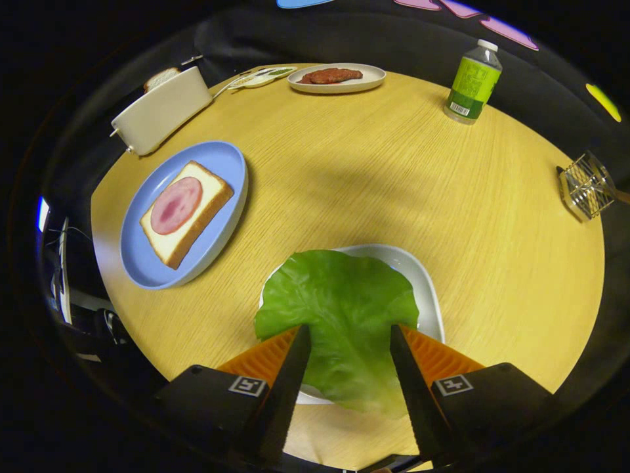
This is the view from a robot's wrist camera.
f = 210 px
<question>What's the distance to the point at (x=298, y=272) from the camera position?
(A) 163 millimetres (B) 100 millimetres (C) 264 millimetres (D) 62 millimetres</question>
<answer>A</answer>
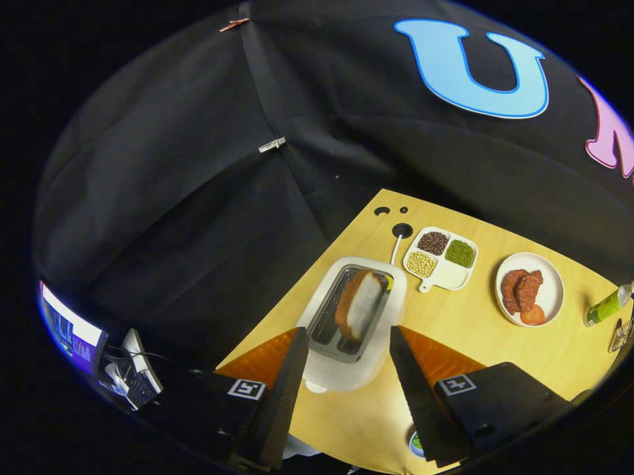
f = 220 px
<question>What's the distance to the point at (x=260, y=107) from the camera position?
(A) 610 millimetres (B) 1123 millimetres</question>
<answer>A</answer>
